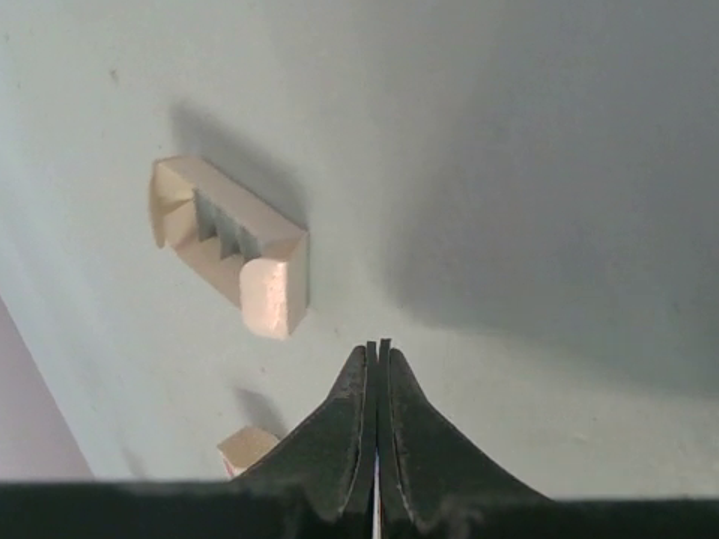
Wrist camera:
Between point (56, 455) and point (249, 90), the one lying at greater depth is point (56, 455).
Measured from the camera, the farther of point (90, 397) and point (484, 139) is point (90, 397).
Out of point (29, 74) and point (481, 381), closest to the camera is point (481, 381).
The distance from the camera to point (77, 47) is 242 mm.
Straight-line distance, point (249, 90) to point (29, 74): 180 mm.
